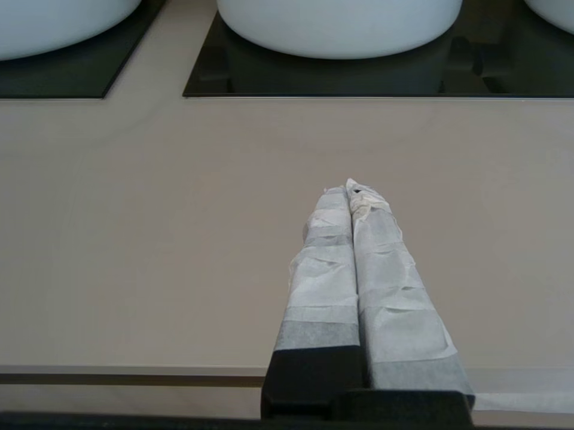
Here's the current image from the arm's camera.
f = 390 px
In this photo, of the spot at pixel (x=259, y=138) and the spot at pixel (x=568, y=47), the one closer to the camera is the spot at pixel (x=259, y=138).
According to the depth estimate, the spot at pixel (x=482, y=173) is 28.3 cm from the camera.
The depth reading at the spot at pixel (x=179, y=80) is 39.6 cm.
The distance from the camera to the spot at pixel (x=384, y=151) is 30.6 cm.
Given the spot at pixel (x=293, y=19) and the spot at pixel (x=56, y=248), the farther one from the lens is the spot at pixel (x=293, y=19).
